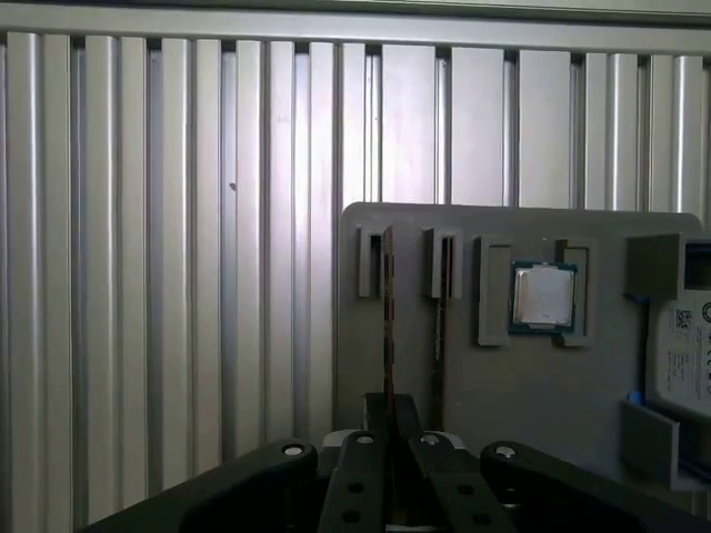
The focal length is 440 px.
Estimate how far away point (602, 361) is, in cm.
24.4
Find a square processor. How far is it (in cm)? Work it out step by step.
Pixel: (541, 285)
Edges: (541, 332), (544, 264)
Span in the image = sqrt((544 - 541)^2 + (332 - 264)^2) = 68 px
Physical span: about 3.6 cm
Distance from the camera = focal length * physical span / span in the image = 440 * 3.6 / 68 = 23.3 cm
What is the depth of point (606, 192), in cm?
25.0
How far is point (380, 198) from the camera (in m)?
0.243
